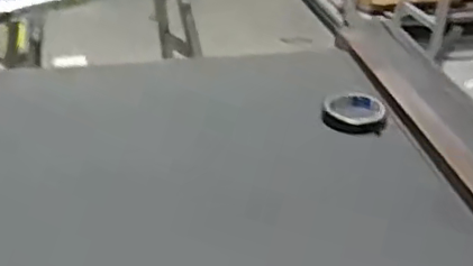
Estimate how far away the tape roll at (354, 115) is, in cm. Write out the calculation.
Edge pixels: (321, 113), (387, 113)
Actual size: about 9.4 cm
Size in the image = 387 - 321 = 66 px
Focal length: about 660 px
Distance = focal length * actual size / size in the image = 660 * 9.4 / 66 = 94.0 cm
